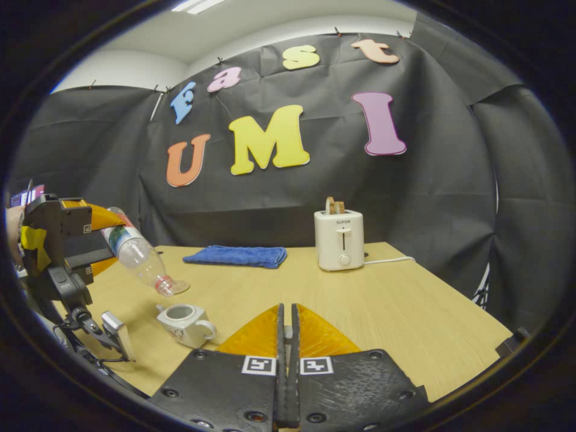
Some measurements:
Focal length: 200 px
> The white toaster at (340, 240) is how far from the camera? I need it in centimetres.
44.9
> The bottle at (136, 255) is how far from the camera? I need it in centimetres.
18.3
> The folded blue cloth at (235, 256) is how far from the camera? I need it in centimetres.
58.0
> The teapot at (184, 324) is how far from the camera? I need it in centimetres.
16.2
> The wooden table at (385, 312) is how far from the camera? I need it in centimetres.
24.1
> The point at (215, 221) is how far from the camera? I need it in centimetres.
81.0
